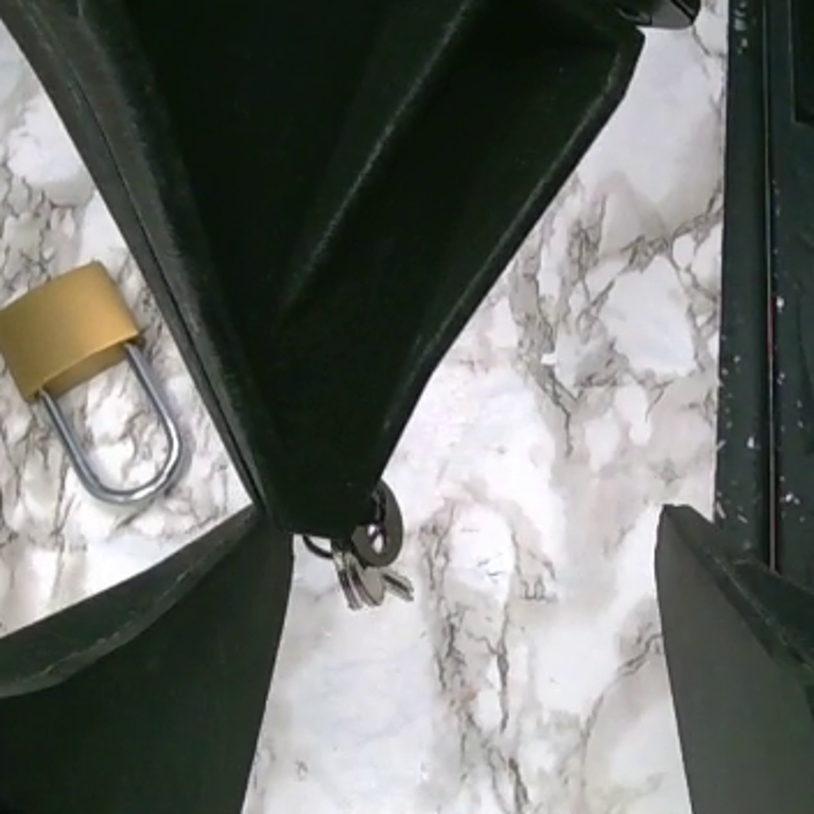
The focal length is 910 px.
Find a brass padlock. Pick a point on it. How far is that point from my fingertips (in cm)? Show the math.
Where the fingertips would meet: at (473, 530), depth ≈ 14.9 cm
Brass padlock: at (68, 329), depth ≈ 39.3 cm
Forward = object depth - fingertip depth = 39.3 - 14.9 = 24.4 cm
Right of the fingertips ≈ -18.7 cm
Down from the fingertips ≈ -5.6 cm
Total distance = sqrt(forward^2 + right^2 + down^2) = sqrt(24.4^2 + (-18.7)^2 + (-5.6)^2) = 31.2 cm
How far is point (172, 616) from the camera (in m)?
0.097
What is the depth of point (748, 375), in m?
0.390
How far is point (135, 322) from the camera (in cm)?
40.3
